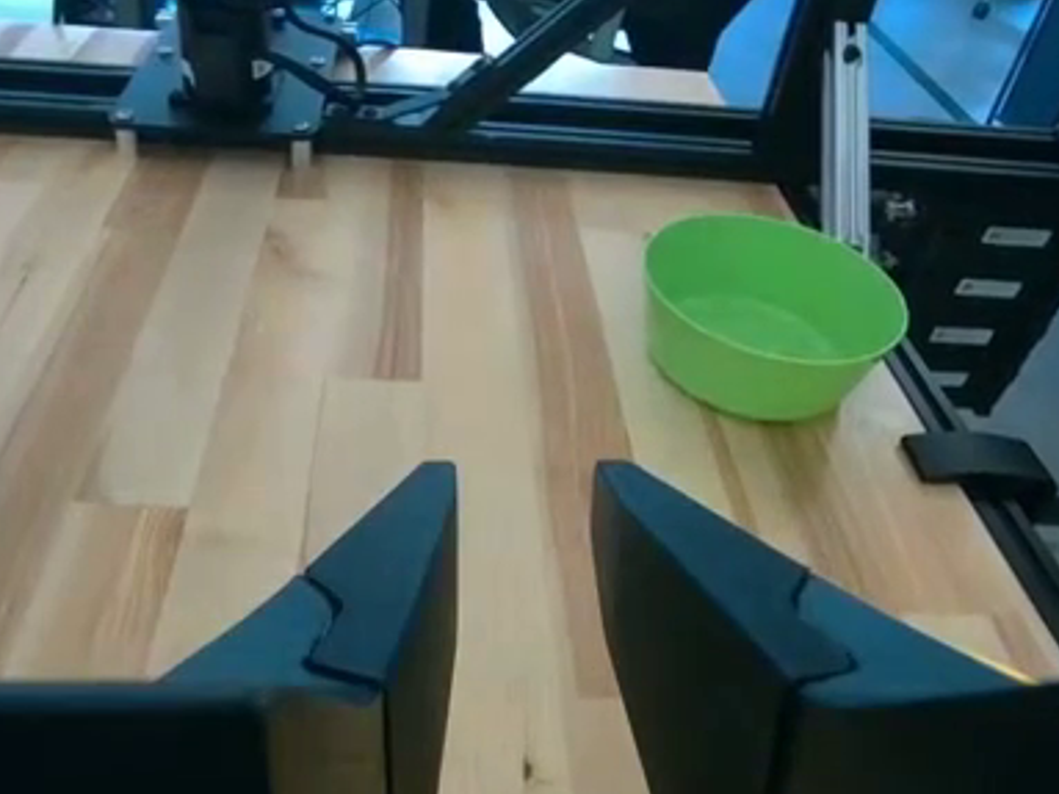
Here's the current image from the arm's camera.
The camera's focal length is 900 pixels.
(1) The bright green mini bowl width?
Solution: I'd say 12 cm.
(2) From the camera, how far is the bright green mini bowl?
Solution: About 46 cm from the camera.
